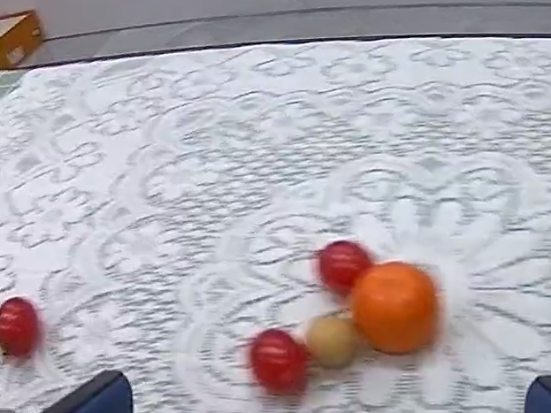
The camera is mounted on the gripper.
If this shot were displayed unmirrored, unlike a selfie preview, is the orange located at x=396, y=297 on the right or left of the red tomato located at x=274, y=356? right
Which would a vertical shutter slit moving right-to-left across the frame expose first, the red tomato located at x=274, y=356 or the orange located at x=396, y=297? the orange
